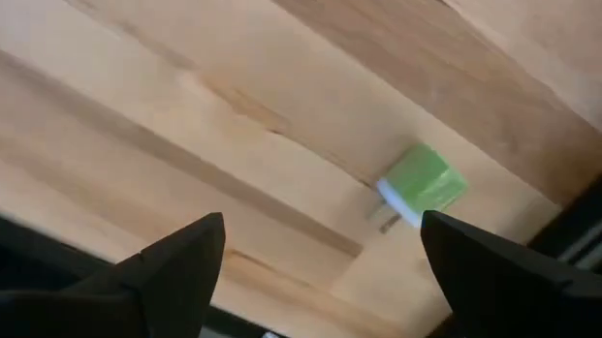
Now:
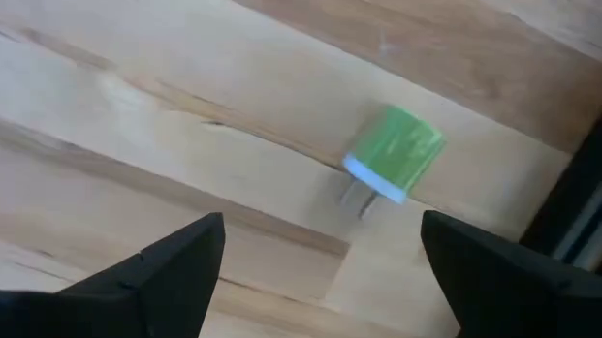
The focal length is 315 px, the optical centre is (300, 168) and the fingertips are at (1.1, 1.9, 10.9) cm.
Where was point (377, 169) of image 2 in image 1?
[405, 196]
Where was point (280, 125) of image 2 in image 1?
[328, 143]
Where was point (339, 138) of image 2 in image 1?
[377, 162]
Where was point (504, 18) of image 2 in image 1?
[539, 87]
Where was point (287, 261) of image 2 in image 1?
[307, 252]
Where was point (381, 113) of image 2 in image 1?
[416, 150]
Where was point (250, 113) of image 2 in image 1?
[304, 128]
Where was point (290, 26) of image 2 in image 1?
[355, 60]
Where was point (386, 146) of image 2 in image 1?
[416, 179]
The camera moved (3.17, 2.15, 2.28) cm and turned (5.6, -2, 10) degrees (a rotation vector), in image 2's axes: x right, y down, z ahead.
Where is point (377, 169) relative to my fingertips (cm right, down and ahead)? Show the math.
Same point in image 1: (405, 196)
Lens distortion: small
Without the rotation = (405, 196) rotated by (-5.6, 2, -10) degrees = (425, 208)
Shift in x = 425 - 377 = 48 px
Pixels from centre = 425 - 300 = 125 px
Depth = (focal length · move right - pixels from centre · move ahead) / shift = (315 · 3.17 - 125 · 2.28) / 48 = (998.55 - 285) / 48 = 713.55 / 48 = 14.9 cm
Right of the camera = (x - centre x) · depth / focal length = (377 - 300) · 14.9 / 315 = 3.6 cm
Down from the camera = (y - centre y) · depth / focal length = (169 - 168) · 14.9 / 315 = 0.0 cm
Offset = (right, down, depth) - fingertips = (3.6, 0.0, 14.9) - (1.1, 1.9, 10.9) = (2.5, -1.9, 4.0) cm
Is that point where the fingertips would close? no
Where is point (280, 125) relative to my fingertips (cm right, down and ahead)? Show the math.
Same point in image 1: (328, 143)
Lens distortion: small
Without the rotation = (328, 143) rotated by (-5.6, 2, -10) degrees = (337, 168)
Shift in x = 337 - 280 = 57 px
Pixels from centre = 337 - 300 = 37 px
Depth = (focal length · move right - pixels from centre · move ahead) / shift = (315 · 3.17 - 37 · 2.28) / 57 = (998.55 - 84.36) / 57 = 914.19 / 57 = 16.0 cm
Right of the camera = (x - centre x) · depth / focal length = (280 - 300) · 16.0 / 315 = -1.0 cm
Down from the camera = (y - centre y) · depth / focal length = (125 - 168) · 16.0 / 315 = -2.2 cm
Offset = (right, down, depth) - fingertips = (-1.0, -2.2, 16.0) - (1.1, 1.9, 10.9) = (-2.1, -4.1, 5.1) cm
Is that point where the fingertips would close? no
